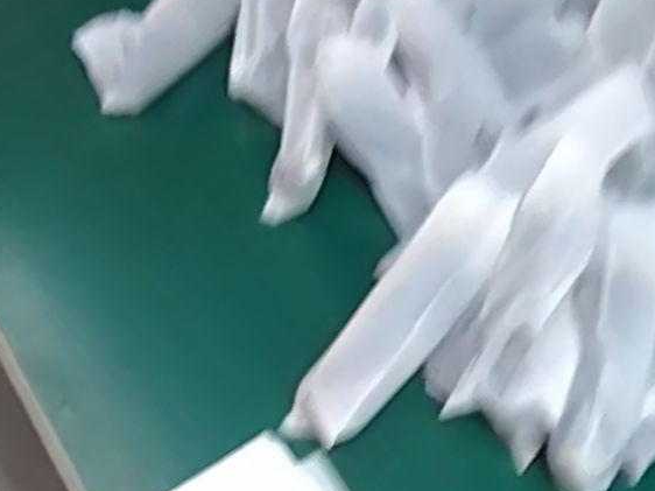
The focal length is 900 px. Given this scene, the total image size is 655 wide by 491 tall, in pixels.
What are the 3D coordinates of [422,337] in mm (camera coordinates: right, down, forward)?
(45, 46, 439)

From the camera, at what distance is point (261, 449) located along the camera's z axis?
0.436 metres

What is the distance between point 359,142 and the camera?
523 millimetres

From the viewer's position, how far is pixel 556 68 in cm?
55.1

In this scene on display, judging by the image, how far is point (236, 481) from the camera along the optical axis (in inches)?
16.71

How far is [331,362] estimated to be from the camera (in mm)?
439

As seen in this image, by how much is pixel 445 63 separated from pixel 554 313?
0.168 m

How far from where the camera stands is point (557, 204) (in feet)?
1.560

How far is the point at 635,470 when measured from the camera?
0.445 m

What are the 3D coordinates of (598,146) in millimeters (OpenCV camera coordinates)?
(136, -47, 482)

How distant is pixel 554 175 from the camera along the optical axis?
1.565 feet

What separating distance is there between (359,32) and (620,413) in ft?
0.838

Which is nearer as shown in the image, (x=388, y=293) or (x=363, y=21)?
(x=388, y=293)

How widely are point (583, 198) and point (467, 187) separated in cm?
5.7

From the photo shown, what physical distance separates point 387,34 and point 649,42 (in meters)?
0.150

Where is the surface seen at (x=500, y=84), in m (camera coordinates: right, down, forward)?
(0.098, -0.089, 0.547)

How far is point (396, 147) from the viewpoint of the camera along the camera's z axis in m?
0.525

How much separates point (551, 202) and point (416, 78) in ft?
0.368

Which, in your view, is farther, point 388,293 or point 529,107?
point 529,107

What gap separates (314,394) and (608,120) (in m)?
0.204
